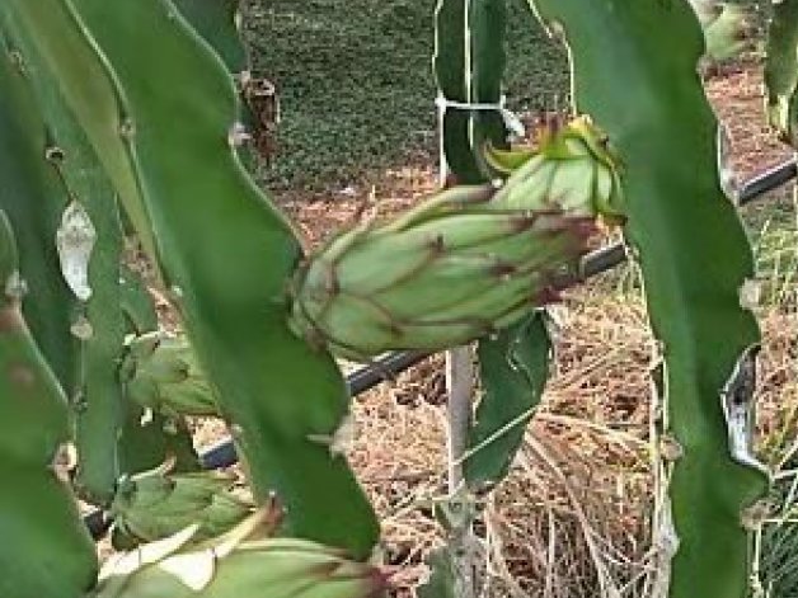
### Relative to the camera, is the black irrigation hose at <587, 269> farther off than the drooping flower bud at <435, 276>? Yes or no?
yes

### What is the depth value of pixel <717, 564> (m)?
1.56

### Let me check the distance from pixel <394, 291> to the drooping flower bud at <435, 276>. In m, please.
0.02

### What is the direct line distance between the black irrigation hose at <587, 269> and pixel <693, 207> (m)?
0.96

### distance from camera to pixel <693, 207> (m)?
1.51

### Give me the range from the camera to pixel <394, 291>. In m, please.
1.39

